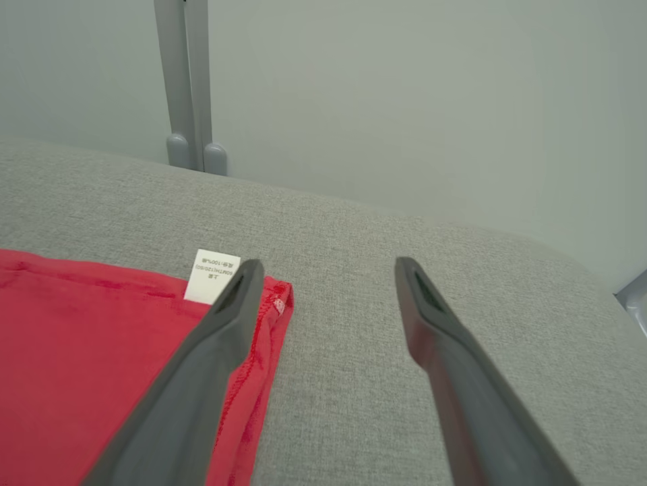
the care label distance from viewpoint: 20.0 cm
point (58, 426) / point (408, 287) distance: 16.3 cm
viewer distance to point (479, 428): 6.1 cm
